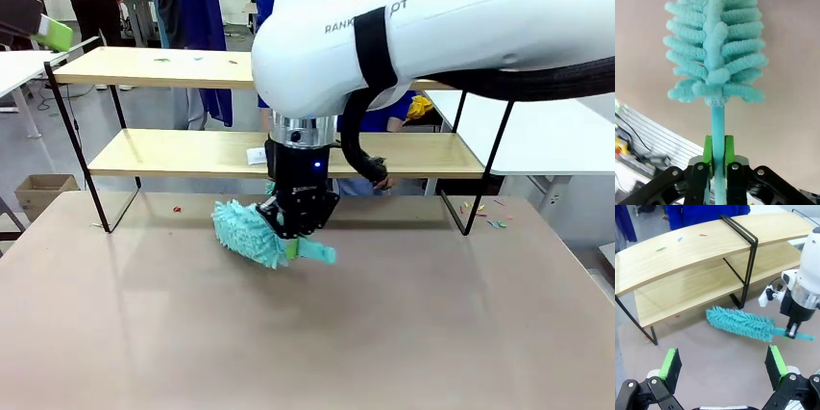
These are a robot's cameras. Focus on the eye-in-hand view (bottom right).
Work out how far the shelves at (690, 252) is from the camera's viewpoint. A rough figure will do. It's about 41 centimeters away.
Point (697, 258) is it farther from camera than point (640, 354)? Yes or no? No.
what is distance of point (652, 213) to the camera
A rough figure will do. 286 centimeters.
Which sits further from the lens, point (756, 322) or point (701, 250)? That's point (756, 322).
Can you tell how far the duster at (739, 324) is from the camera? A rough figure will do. Its depth is about 53 centimeters.
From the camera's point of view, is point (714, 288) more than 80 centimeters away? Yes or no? No.
